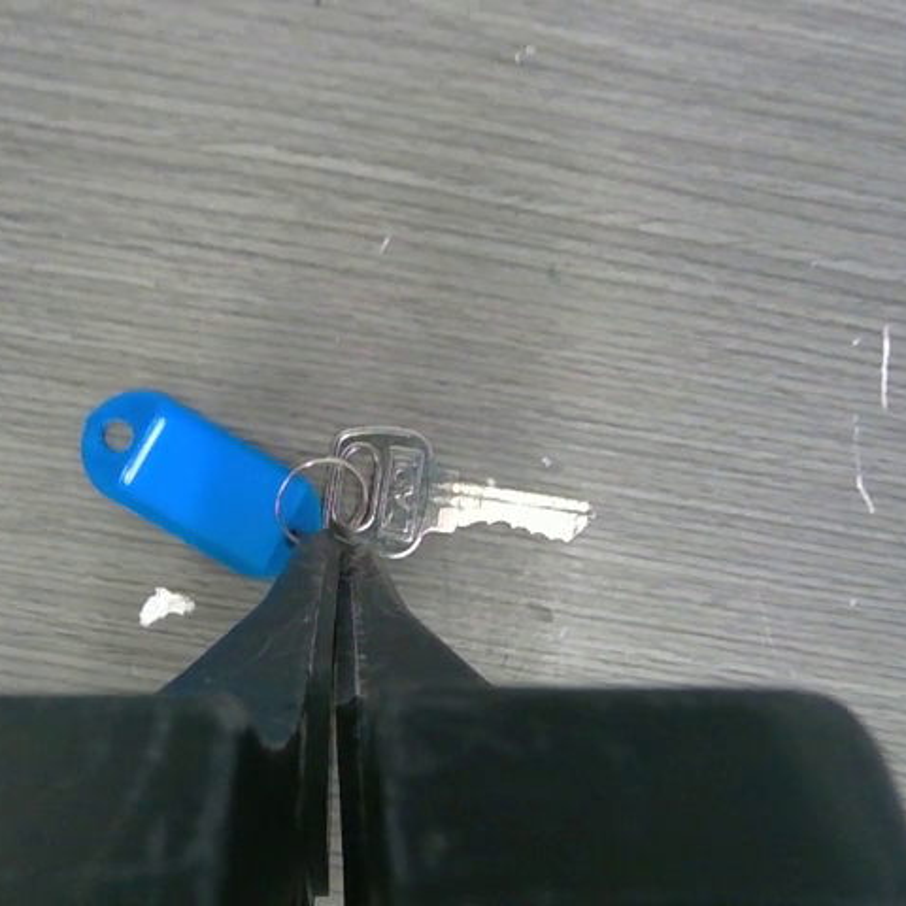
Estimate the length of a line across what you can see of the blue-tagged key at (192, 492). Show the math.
True size ≈ 2.2 cm
Edge pixels: (169, 531), (228, 432)
Size in the image = sqrt((228 - 169)^2 + (531 - 432)^2) = 115 px
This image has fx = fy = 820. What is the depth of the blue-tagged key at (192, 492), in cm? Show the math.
Depth = focal length * true size / size in the image = 820 * 2.2 / 115 = 15.7 cm
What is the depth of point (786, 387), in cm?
16.5
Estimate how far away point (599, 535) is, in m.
0.162
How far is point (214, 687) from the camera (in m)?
0.081
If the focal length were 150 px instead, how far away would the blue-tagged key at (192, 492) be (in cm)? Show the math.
Depth = focal length * true size / size in the image = 150 * 2.2 / 115 = 2.9 cm
